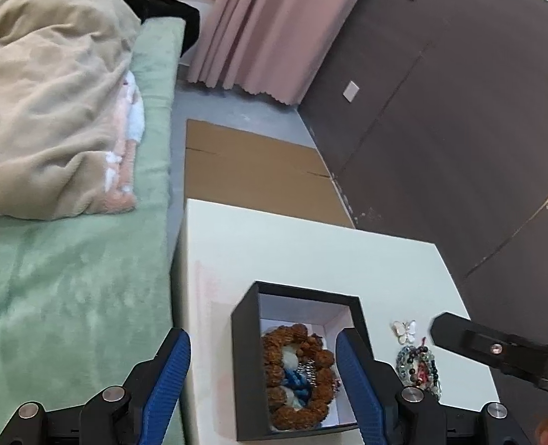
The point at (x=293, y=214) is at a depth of 1156 mm.
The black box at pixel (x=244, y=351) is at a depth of 219 mm.
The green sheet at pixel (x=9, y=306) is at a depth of 179 mm.
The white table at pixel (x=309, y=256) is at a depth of 366 mm.
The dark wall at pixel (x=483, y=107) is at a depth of 753 mm.
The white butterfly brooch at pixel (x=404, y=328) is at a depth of 348 mm.
